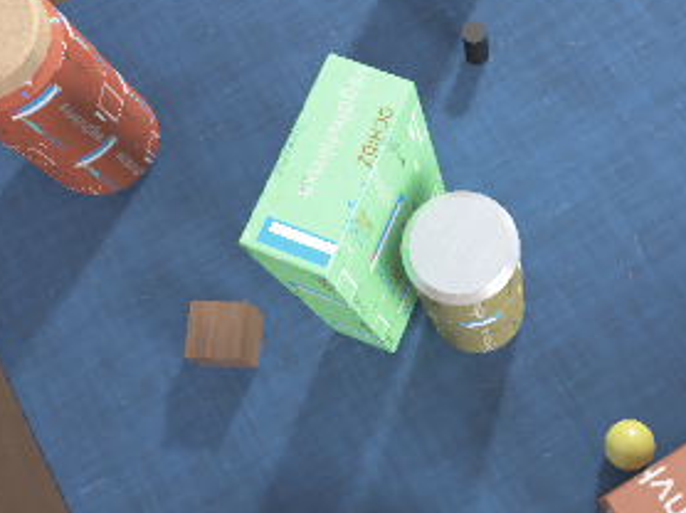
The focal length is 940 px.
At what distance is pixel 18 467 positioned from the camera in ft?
4.71

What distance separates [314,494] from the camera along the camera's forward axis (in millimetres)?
532

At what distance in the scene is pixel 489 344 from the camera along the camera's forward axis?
1.670 feet

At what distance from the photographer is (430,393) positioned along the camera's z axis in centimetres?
53.4

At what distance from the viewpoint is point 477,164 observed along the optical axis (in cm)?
56.5
